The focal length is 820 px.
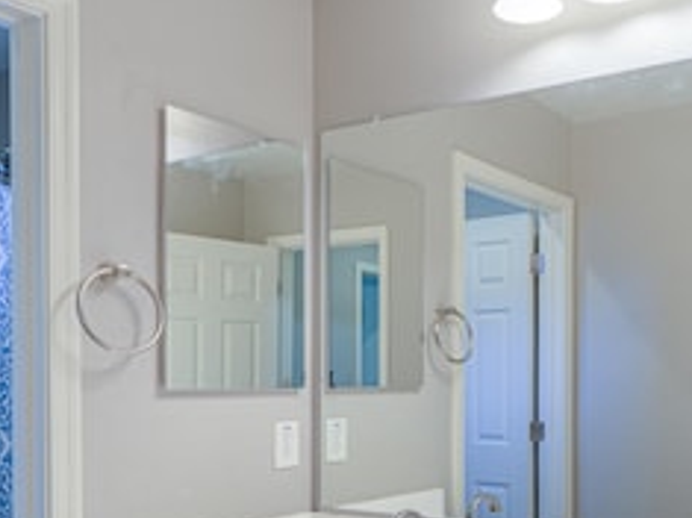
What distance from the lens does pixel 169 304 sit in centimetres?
213

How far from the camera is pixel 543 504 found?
1.87 meters

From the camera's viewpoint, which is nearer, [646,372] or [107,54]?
[646,372]

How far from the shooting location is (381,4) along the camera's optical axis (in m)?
2.37

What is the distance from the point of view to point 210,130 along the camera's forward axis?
2242 millimetres

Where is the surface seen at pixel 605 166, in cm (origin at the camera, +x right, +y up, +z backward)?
(61, 22, -189)

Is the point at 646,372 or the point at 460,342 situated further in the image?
the point at 460,342

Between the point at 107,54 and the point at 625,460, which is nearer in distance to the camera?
the point at 625,460

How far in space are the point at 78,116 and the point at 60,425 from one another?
2.14ft

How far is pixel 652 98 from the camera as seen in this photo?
182 cm

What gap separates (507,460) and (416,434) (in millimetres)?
288

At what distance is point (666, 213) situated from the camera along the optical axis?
5.85ft

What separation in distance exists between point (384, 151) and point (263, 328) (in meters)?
0.57

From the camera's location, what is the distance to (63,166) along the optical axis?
6.50 feet

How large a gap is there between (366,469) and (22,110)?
3.69 ft

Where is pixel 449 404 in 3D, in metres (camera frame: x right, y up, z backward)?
(0.27, -0.37, -2.10)

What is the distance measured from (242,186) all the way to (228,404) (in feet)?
1.84

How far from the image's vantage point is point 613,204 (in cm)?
187

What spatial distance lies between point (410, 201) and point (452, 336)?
387 mm

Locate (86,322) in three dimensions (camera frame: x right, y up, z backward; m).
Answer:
(-0.52, -0.15, -1.95)

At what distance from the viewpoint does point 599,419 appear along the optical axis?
1.82 meters
